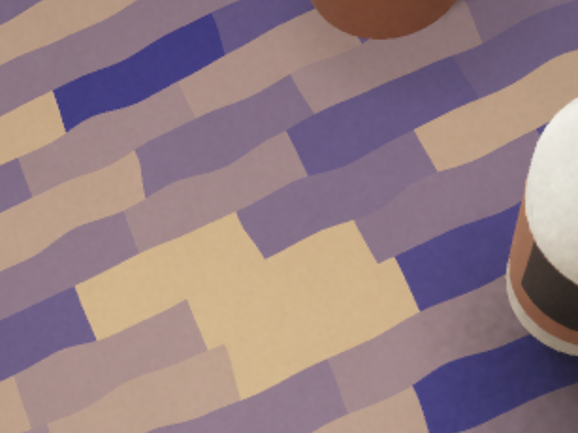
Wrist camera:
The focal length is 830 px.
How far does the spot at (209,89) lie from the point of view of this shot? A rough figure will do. Approximately 29 cm.
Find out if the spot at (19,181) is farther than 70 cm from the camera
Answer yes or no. No
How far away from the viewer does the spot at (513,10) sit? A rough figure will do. The camera is 28 cm from the spot at (513,10).
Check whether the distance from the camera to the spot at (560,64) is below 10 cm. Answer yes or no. No
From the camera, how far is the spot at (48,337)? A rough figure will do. I'd say 27 cm.
